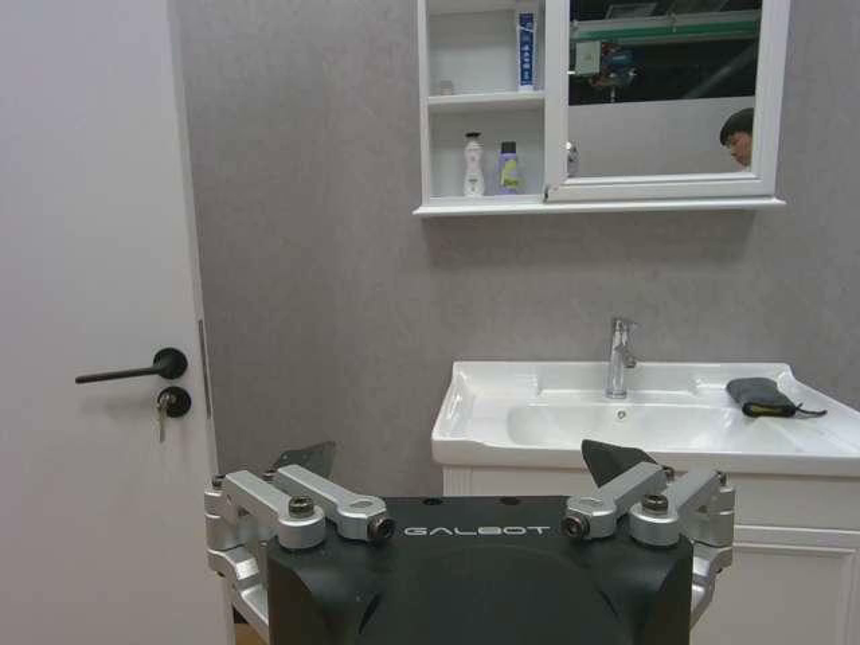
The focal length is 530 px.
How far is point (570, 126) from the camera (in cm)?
23.3
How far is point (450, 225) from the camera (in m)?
0.248
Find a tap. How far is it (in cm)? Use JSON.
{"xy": [622, 359], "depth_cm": 23.3}
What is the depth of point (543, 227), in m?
0.247
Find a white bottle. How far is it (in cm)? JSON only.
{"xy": [473, 182], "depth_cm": 24.1}
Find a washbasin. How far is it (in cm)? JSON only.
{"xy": [520, 397], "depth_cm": 24.9}
